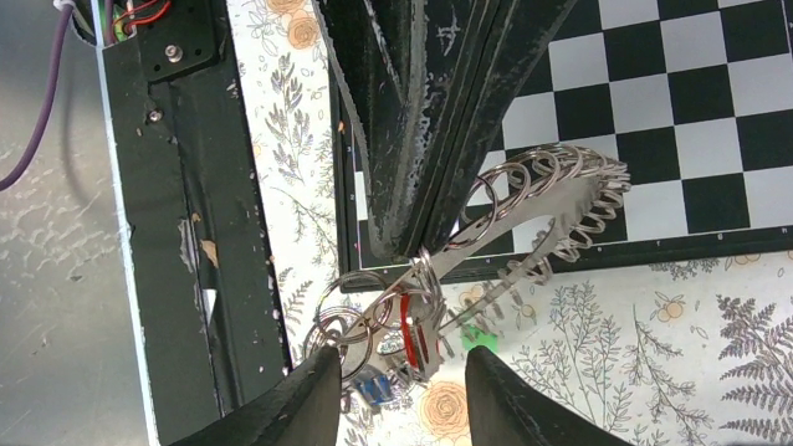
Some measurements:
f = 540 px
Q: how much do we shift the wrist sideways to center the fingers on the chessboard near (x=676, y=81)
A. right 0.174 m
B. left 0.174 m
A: A
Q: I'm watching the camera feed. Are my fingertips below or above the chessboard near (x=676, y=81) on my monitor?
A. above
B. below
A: B
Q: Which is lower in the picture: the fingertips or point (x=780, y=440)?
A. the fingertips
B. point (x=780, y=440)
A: B
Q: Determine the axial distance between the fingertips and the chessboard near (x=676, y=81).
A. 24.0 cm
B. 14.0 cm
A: A
